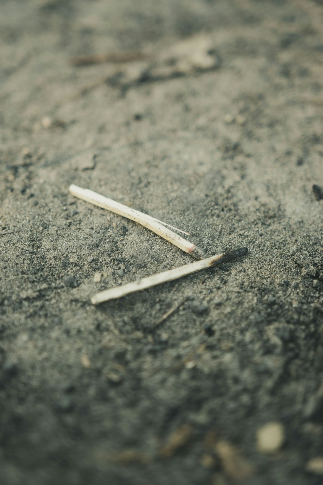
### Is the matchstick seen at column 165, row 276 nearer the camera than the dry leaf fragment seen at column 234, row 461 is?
no

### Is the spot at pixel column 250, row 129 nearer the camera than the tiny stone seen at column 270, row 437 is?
no

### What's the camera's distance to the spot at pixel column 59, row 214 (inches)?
4.3 in from the camera.

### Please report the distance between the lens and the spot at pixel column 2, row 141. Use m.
0.131 m or so.

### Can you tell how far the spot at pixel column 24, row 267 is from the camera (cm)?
It's roughly 9.6 cm from the lens.

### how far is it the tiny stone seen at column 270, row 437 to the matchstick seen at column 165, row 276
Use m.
That's roughly 0.042 m.

